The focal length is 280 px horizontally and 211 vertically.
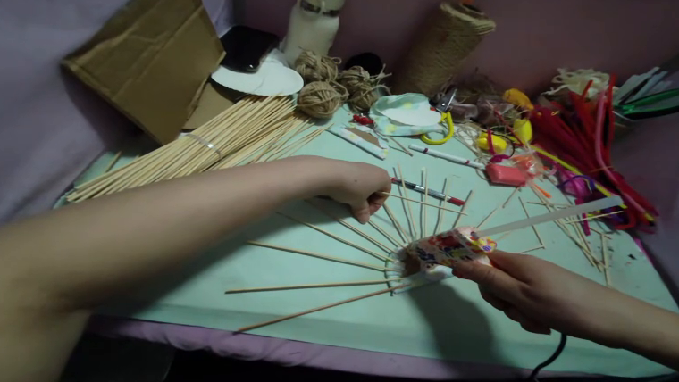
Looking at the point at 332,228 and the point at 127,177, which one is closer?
the point at 127,177

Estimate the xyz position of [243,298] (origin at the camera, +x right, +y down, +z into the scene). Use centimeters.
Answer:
(-8.9, 13.1, 25.4)

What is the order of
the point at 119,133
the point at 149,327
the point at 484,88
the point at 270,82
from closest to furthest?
the point at 149,327 < the point at 119,133 < the point at 270,82 < the point at 484,88

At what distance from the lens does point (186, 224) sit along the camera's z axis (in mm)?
168

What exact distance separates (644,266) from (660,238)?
6.7cm

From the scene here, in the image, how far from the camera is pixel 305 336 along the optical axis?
25.5cm

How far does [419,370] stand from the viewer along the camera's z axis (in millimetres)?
268

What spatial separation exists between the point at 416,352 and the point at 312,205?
0.733 ft

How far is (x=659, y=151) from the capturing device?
1.633ft

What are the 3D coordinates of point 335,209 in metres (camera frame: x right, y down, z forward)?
(-0.006, 0.030, 0.343)

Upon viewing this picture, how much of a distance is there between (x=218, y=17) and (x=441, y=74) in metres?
0.378

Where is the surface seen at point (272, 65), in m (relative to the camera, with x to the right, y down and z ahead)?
(-0.111, -0.274, 0.467)

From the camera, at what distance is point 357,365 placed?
10.11 inches

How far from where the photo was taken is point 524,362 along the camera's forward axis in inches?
11.25

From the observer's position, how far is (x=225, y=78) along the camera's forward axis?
0.404m

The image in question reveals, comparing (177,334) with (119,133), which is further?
(119,133)

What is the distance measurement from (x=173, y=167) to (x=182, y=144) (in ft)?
0.135

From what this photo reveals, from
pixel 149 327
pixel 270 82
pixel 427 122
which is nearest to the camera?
pixel 149 327

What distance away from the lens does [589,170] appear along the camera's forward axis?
51.0 cm

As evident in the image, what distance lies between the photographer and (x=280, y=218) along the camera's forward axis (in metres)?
0.311

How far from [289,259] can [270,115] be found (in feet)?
0.858

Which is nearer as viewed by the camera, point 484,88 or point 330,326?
point 330,326

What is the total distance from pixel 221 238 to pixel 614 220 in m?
0.620
